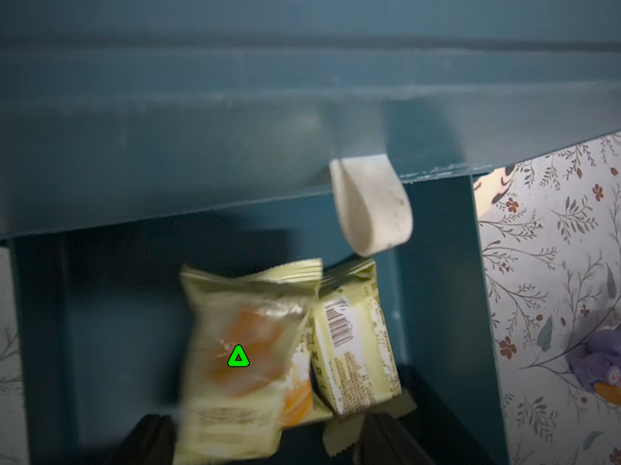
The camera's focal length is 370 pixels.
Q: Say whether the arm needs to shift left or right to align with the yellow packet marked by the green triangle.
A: left
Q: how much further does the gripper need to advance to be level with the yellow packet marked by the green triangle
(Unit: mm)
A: 56
